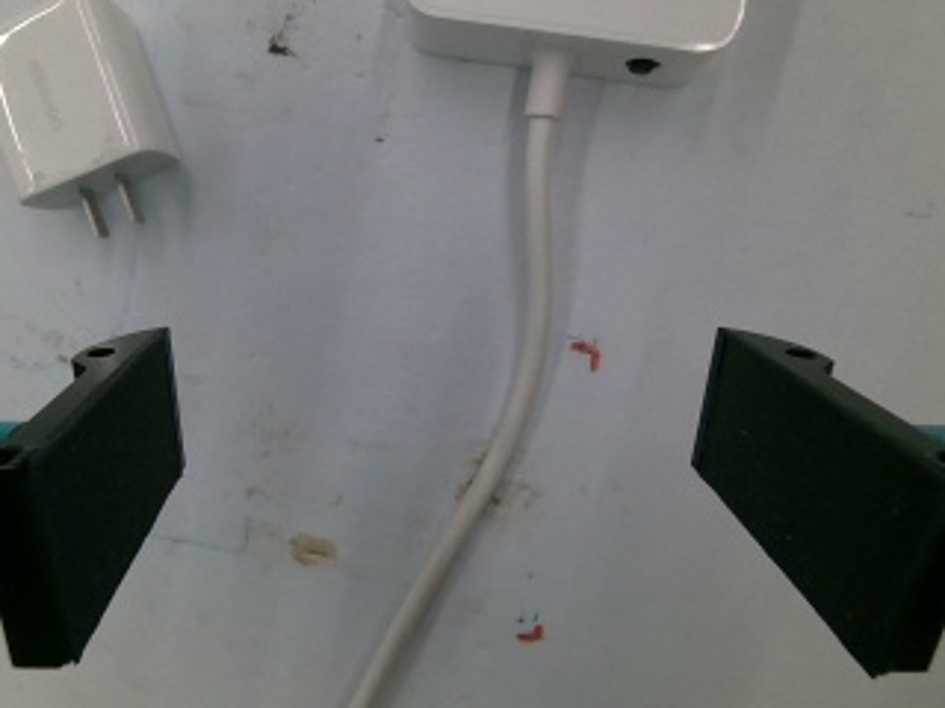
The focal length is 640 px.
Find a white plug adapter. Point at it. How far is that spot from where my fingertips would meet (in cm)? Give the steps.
Where the fingertips would meet: pixel (435, 396), depth: about 11.4 cm
White plug adapter: pixel (57, 63), depth: about 18.3 cm
Ahead = object depth - fingertip depth = 18.3 - 11.4 = 6.9 cm
Right of the fingertips: about -10.2 cm
Down from the fingertips: about -9.1 cm
Straight-line distance = sqrt(ahead^2 + right^2 + down^2) = sqrt(6.9^2 + (-10.2)^2 + (-9.1)^2) = 15.3 cm
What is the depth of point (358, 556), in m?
0.222
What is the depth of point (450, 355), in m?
0.209
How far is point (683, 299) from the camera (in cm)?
19.8
